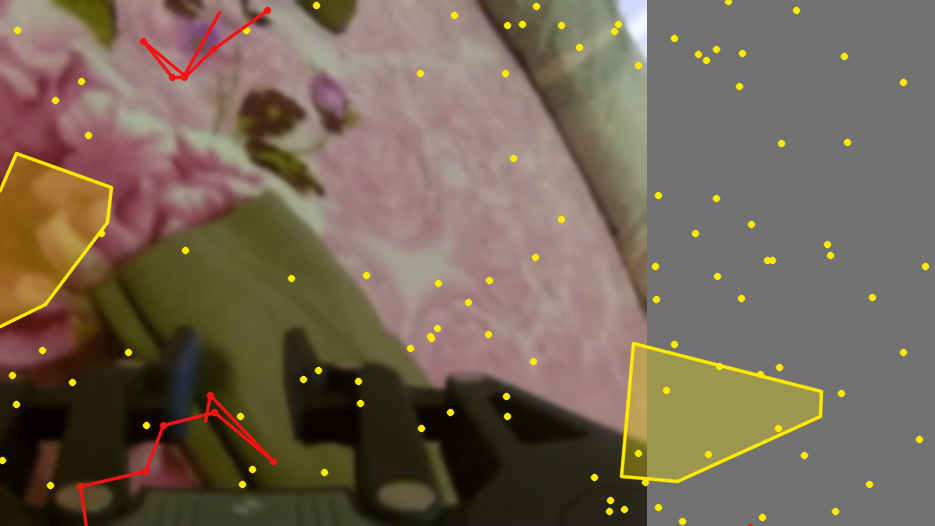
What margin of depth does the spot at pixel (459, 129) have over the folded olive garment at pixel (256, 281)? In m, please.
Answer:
0.234
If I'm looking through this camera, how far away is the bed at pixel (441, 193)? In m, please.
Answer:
0.381
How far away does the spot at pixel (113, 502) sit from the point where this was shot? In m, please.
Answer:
0.061
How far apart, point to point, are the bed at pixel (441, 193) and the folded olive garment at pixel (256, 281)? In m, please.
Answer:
0.209
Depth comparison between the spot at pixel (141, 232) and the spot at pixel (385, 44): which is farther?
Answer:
spot at pixel (385, 44)
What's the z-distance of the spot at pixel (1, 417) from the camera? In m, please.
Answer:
0.076
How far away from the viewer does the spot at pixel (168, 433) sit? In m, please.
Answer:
0.094
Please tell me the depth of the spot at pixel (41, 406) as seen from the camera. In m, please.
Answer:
0.085
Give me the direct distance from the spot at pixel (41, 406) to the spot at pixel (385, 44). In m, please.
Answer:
0.395
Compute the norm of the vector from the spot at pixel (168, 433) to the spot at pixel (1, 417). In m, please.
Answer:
0.030
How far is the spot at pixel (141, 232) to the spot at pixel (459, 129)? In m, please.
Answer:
0.315
